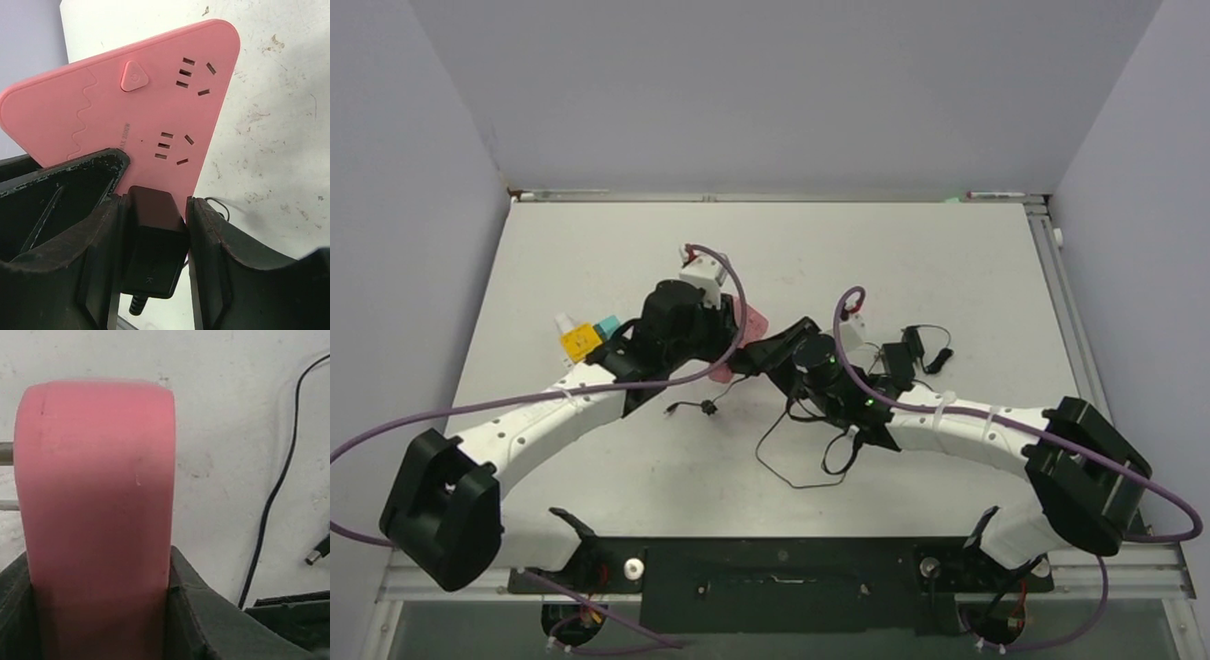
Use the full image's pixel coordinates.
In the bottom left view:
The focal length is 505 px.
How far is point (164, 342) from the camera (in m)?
0.32
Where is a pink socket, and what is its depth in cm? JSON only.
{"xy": [99, 504], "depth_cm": 9.5}
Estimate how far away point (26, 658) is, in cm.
10.6
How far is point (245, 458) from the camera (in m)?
0.32
